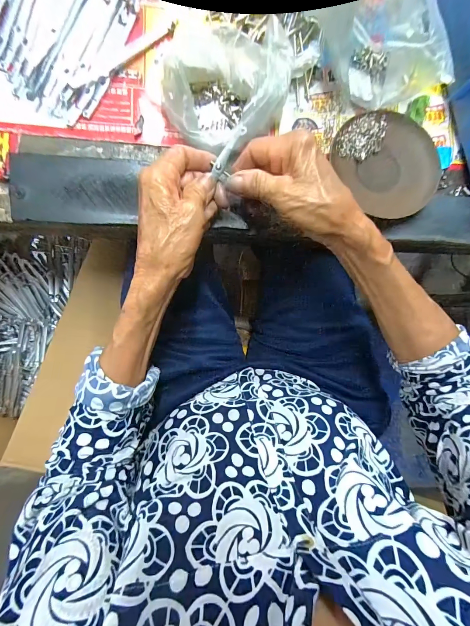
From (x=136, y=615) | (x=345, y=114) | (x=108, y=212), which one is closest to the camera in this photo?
(x=136, y=615)

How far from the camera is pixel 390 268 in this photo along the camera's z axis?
23.3cm

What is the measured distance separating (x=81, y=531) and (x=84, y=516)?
12 mm

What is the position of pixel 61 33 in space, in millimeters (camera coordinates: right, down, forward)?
(-157, -253, 260)

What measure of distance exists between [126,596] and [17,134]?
0.361 m

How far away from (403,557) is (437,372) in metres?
0.157

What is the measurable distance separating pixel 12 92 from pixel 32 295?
319mm

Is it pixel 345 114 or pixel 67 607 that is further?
pixel 345 114

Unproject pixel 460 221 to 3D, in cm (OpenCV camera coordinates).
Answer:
(25.9, -10.6, 33.1)

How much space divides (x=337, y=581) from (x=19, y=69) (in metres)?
0.453

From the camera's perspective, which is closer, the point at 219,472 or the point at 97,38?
the point at 219,472

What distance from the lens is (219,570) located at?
6.58 inches

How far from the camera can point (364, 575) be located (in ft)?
0.516

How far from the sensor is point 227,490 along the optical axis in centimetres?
21.7

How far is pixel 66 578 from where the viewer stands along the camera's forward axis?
6.78 inches

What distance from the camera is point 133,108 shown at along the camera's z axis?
27.9 cm

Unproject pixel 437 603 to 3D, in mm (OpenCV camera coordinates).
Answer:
(99, 143, 141)

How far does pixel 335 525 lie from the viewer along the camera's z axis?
7.43 inches

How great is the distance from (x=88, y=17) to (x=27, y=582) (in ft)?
1.444

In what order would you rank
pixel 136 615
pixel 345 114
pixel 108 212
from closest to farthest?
1. pixel 136 615
2. pixel 108 212
3. pixel 345 114

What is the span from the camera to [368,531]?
0.178 m

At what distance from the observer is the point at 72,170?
26.1 cm

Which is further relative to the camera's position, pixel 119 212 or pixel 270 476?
pixel 119 212
